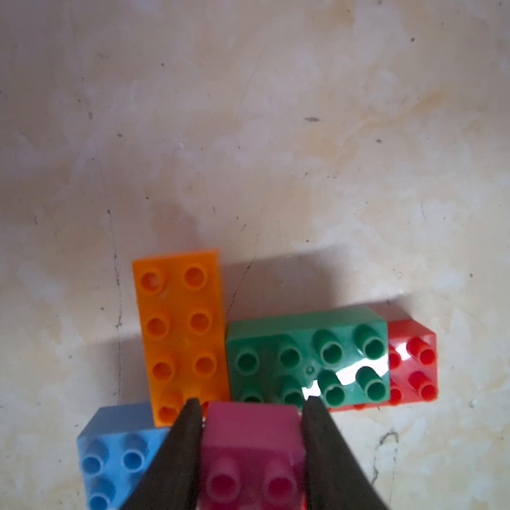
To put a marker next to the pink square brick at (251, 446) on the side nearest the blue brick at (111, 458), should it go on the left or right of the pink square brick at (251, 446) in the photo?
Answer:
left
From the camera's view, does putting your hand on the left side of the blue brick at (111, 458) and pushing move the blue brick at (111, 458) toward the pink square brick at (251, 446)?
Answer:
yes
